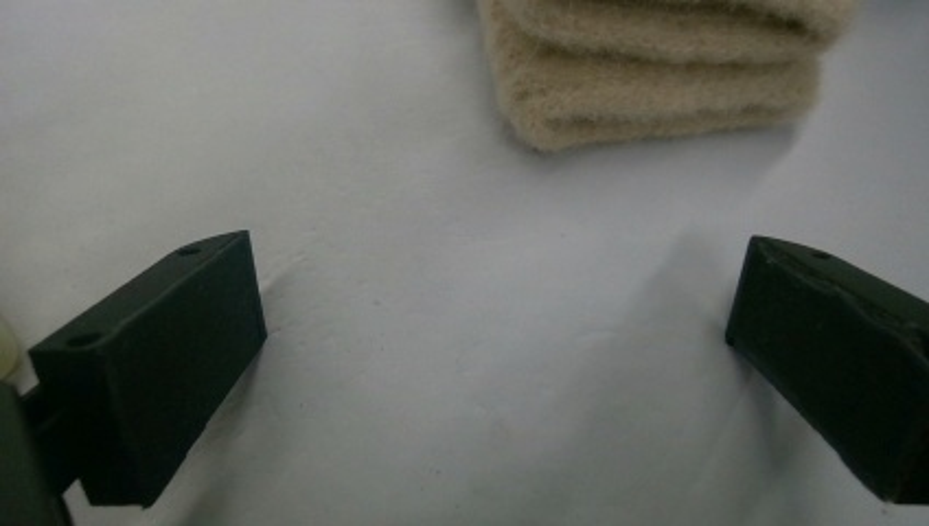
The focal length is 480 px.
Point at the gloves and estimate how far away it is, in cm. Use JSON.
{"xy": [669, 66], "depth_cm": 10.4}
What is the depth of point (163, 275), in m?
0.067
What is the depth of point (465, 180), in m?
0.111
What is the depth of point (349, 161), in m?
0.112
